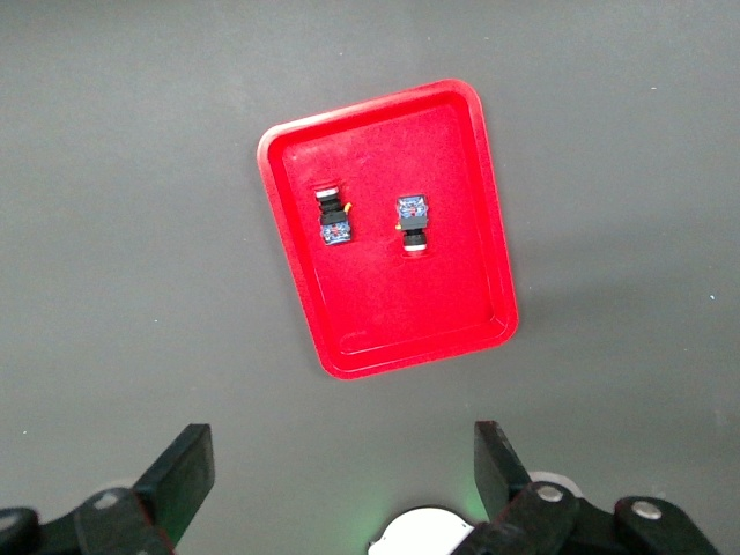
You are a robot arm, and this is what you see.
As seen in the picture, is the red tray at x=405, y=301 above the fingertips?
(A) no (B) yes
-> B
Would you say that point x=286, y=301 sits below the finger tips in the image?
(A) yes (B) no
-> B
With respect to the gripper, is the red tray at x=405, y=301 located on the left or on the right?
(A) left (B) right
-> B
